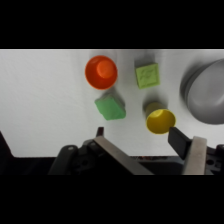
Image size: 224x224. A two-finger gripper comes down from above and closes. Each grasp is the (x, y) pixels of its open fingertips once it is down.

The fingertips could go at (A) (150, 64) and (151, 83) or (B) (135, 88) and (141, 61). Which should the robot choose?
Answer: B

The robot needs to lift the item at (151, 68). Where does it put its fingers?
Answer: [[132, 78], [160, 71]]

